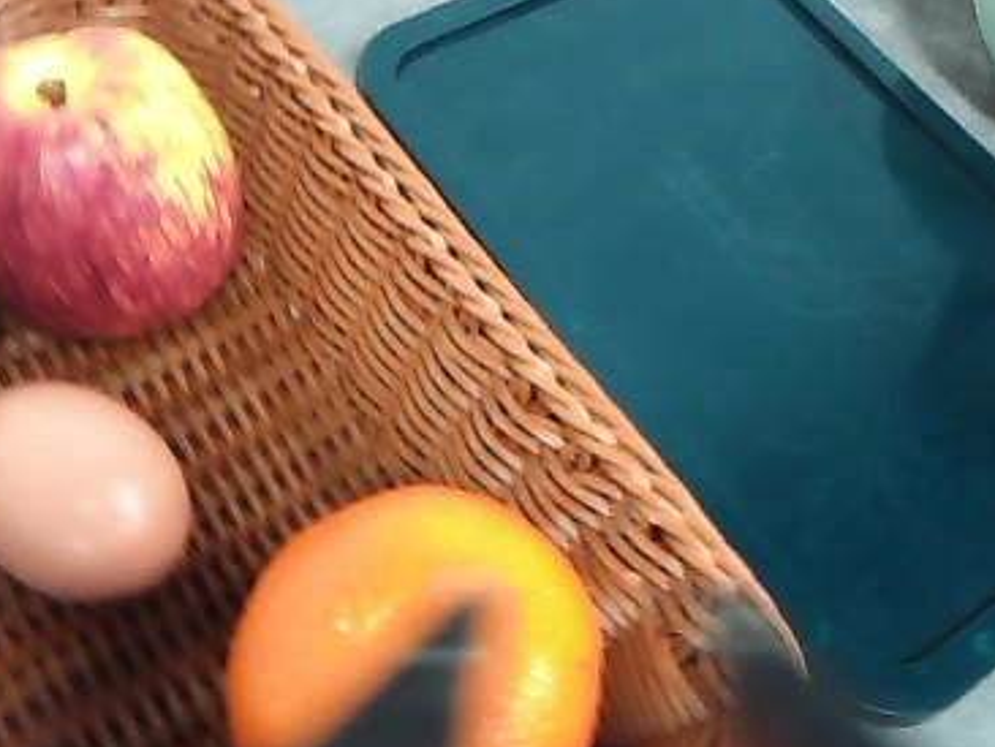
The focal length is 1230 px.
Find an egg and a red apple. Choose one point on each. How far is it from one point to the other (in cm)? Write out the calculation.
Egg: pixel (69, 487), depth ≈ 27.0 cm
Red apple: pixel (80, 175), depth ≈ 28.1 cm
Gap in the image plane ≈ 6.9 cm
Depth gap = 28.1 - 27.0 = 1.1 cm
Distance = sqrt(gap in the image plane^2 + depth gap^2) = sqrt(6.9^2 + 1.1^2) = 7.0 cm
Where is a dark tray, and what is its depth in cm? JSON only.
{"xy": [933, 414], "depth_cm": 35.9}
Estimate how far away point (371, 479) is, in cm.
32.2
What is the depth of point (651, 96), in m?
0.414
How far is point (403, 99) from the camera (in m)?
0.402
